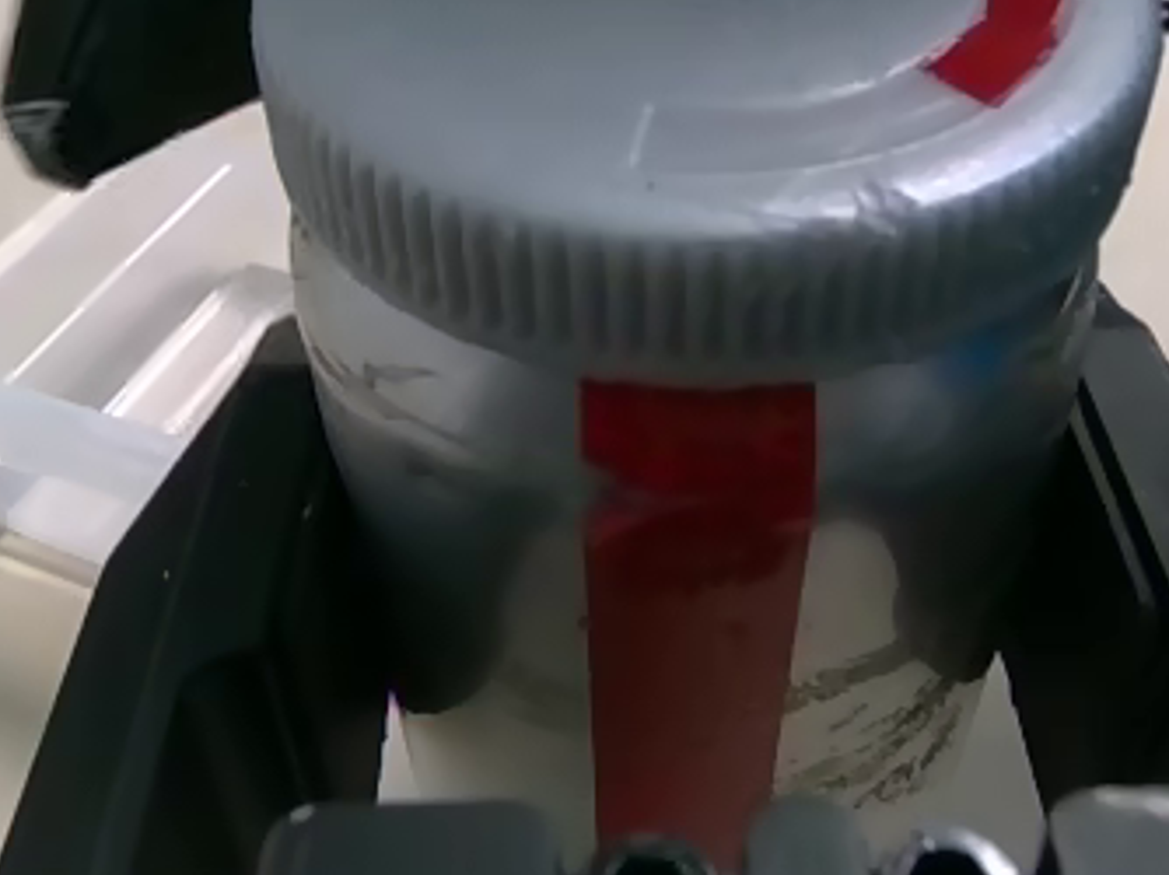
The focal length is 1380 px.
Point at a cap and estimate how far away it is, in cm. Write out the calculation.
Position in the image: (740, 75)
Edges: (262, 94), (1158, 60)
Size in pixels = √((1158 − 262)² + (94 − 60)²) = 897 px
Physical size ≈ 4.9 cm
Depth = focal length × physical size / size in pixels = 1380 × 4.9 / 897 = 7.5 cm
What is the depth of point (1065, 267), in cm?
7.4
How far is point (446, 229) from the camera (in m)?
0.067
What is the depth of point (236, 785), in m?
0.081
